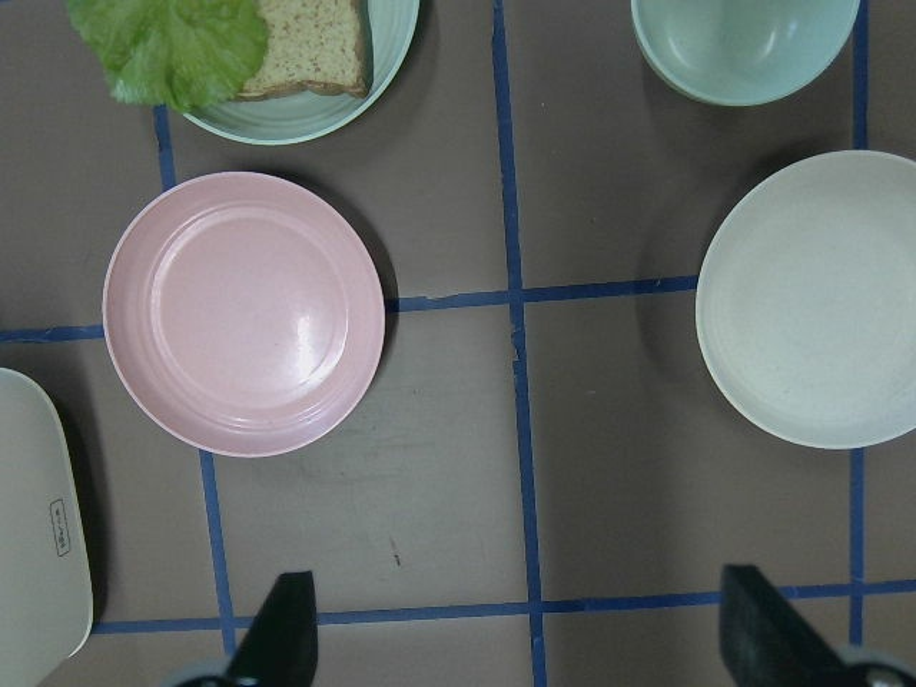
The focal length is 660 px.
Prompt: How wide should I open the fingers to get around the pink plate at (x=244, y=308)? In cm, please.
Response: 19.9

